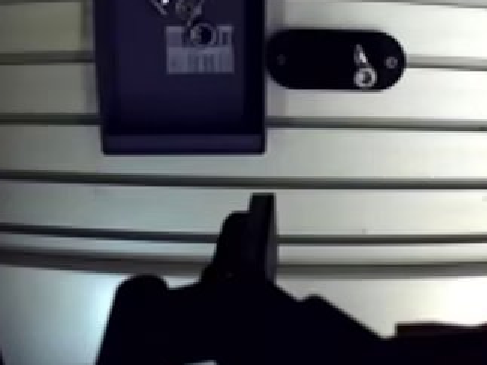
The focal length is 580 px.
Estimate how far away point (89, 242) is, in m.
0.469
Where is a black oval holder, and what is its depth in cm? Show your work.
Position in the image: (321, 59)
Edge pixels: (267, 57), (404, 62)
Apparent span = √((404 − 267)² + (62 − 57)²) = 137 px
Real span ≈ 10.3 cm
Distance = focal length × real span ÷ apparent span = 580 × 10.3 ÷ 137 = 43.6 cm
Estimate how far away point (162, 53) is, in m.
0.425
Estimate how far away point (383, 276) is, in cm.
48.4
